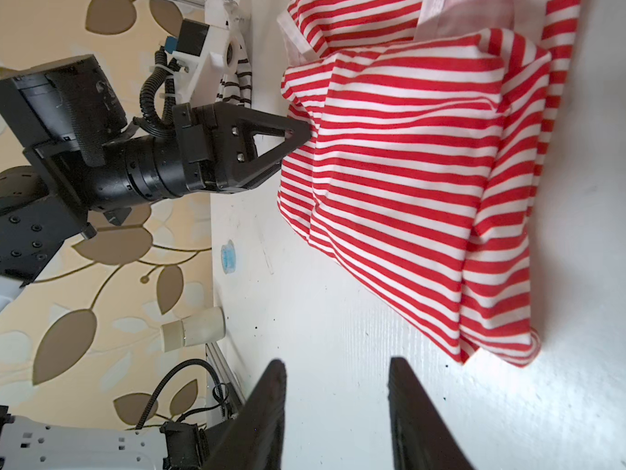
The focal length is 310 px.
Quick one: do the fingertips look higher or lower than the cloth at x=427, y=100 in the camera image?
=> lower
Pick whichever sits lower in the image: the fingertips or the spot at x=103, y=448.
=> the spot at x=103, y=448
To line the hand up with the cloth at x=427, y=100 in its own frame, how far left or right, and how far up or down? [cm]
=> 5.0 right, 5.9 up
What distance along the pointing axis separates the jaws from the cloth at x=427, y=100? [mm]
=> 103
